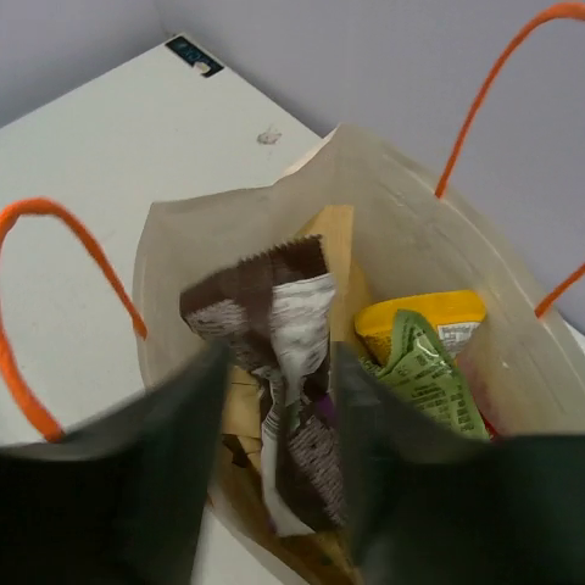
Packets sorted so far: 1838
How far apart sideways are the gripper tips and the green packet at [428, 384], and in what direction? No need to be exact. -> Right: 59 mm
Figure out whether the bag at [434, 244] lies left or right of the hand. -> Right
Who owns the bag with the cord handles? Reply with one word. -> Unknown
From this vantage point, how far off is the bag at [434, 244]? No need to be exact. -> 250 mm
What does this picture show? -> A gripper reaches over an open paper bag with orange cord handles that holds brown, green and yellow packets.
Is 50 mm more than the distance from the fingertips to the yellow pouch at [441, 305]? Answer yes or no. -> No
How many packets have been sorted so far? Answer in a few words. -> 1838 packets
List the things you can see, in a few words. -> Paper bag, orange handles, several packets, white surface, dark gripper fingers
